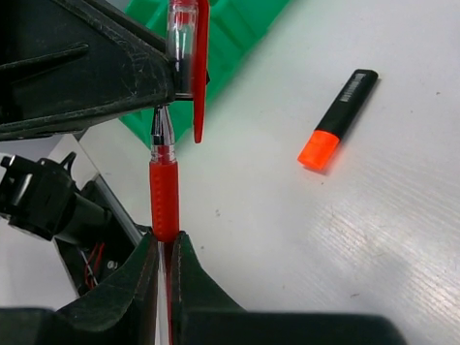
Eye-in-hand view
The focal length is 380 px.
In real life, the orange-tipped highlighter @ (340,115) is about 10.7cm long.
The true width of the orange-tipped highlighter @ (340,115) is 2.4cm.
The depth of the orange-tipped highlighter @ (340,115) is 34.2cm.
